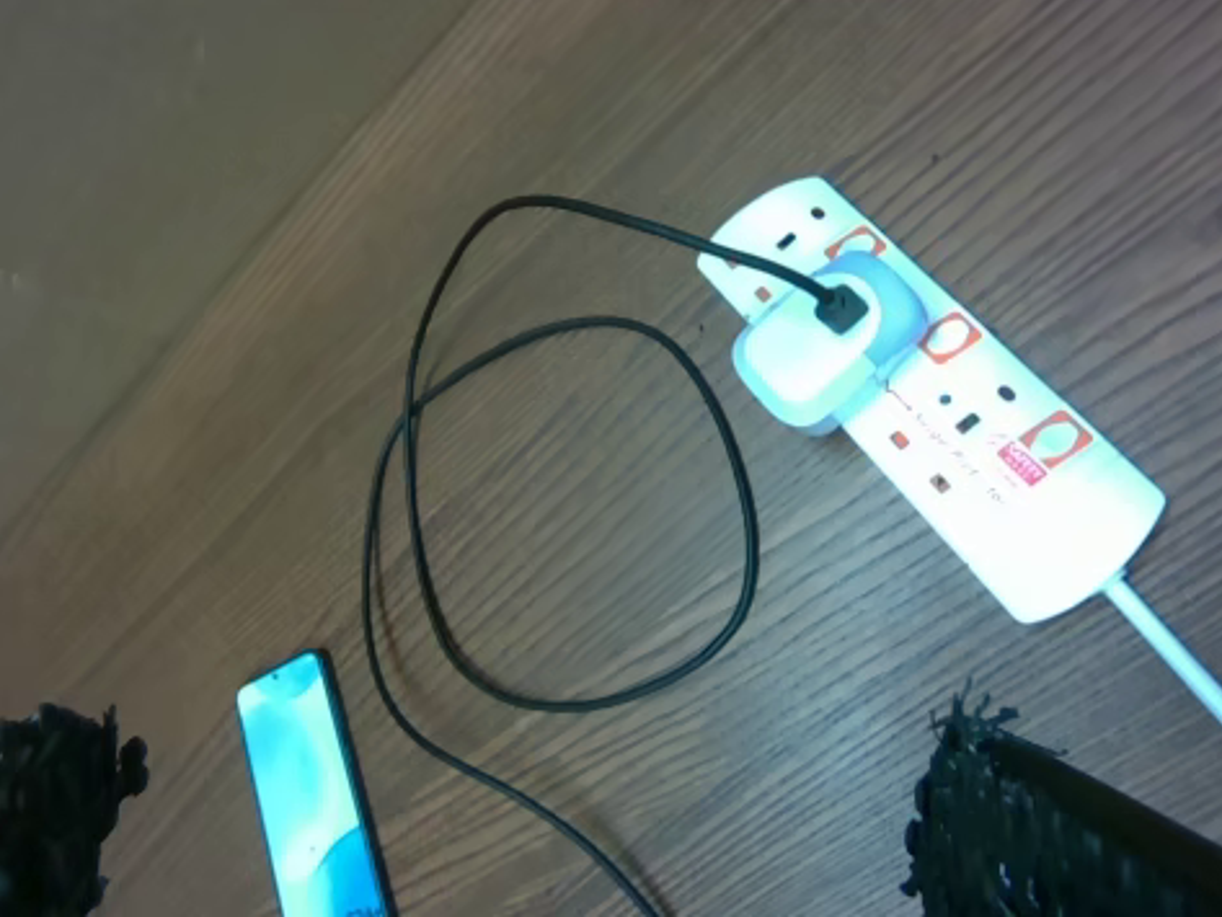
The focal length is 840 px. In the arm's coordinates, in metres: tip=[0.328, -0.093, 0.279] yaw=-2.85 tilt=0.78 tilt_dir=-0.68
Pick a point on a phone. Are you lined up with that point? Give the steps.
Phone: at (303, 760)
Going straight down, the gripper lands at: (875, 651)
Offset right in the picture ≈ -0.310 m
Offset up in the picture ≈ -0.069 m
Picture right, in the arm's axes = (cos(yaw), sin(yaw)) = (cos(-2.85), sin(-2.85)) = (-0.958, -0.287)
Picture up, in the arm's axes = (-sin(yaw), cos(yaw)) = (0.287, -0.958)
Move = offset right · picture right + offset up · picture up = -0.310 · (-0.958, -0.287) + (-0.069) · (0.287, -0.958) = (0.277, 0.155) m
Goal = tip + move = (0.328, -0.093) + (0.277, 0.155) = (0.605, 0.062) m
Distance to move = √(0.277² + 0.155²) = 0.317 m
Lined up (within 0.02 m)? 0.317 ≥ 0.02, so no
